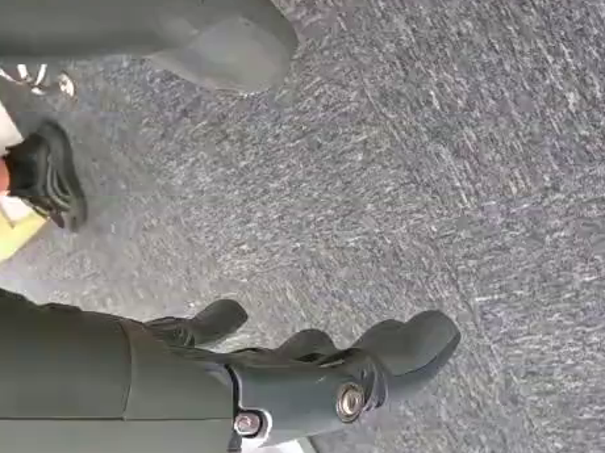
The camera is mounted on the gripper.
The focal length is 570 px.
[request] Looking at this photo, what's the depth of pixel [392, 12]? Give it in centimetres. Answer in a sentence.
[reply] Seen from the camera, pixel [392, 12] lies at a depth of 63.8 centimetres.
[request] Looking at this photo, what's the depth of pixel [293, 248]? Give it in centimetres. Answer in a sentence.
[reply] Seen from the camera, pixel [293, 248] lies at a depth of 91.2 centimetres.
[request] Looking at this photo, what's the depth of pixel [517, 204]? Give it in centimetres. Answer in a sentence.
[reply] Seen from the camera, pixel [517, 204] lies at a depth of 64.9 centimetres.
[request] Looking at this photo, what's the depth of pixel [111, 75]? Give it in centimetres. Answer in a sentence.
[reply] Seen from the camera, pixel [111, 75] lies at a depth of 99.8 centimetres.
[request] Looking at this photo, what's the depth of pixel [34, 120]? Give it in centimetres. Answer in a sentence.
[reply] Seen from the camera, pixel [34, 120] lies at a depth of 119.6 centimetres.
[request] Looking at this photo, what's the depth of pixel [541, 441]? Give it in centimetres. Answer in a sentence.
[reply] Seen from the camera, pixel [541, 441] lies at a depth of 78.7 centimetres.
